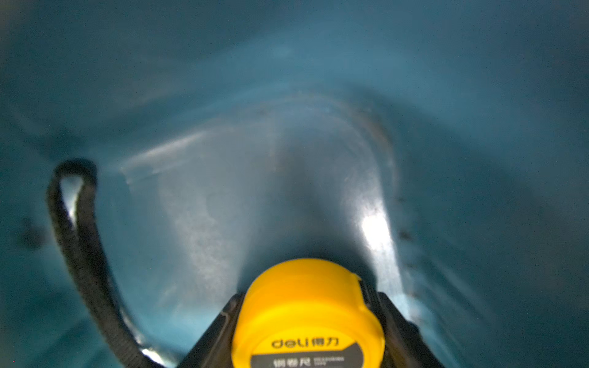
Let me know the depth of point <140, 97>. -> ~6.7 centimetres
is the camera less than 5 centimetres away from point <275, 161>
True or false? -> false
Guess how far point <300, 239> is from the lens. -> ~8.5 centimetres
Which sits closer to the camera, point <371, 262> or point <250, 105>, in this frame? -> point <250, 105>
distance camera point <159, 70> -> ~6.5 centimetres
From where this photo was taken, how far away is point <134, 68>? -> ~6.5 centimetres
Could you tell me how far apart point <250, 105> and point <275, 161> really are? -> ~2.0 centimetres
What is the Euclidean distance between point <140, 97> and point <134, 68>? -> ~0.8 centimetres
